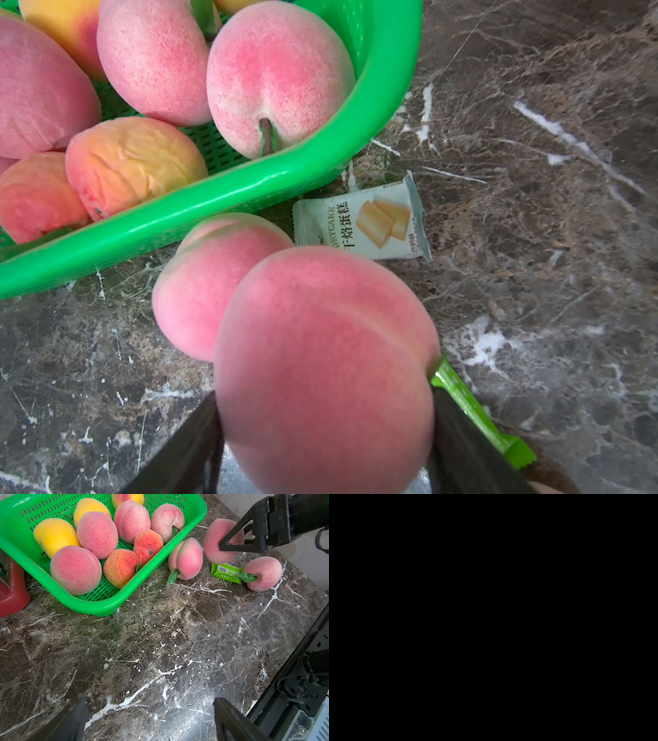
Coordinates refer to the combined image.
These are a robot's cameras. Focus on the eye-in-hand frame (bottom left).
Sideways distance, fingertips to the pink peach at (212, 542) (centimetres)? 12.6 cm right.
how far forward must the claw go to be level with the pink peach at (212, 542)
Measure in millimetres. 260 mm more.
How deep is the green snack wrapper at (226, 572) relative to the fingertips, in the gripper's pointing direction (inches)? 12.5 in in the pointing direction.
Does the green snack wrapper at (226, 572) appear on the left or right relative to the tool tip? Looks like right.
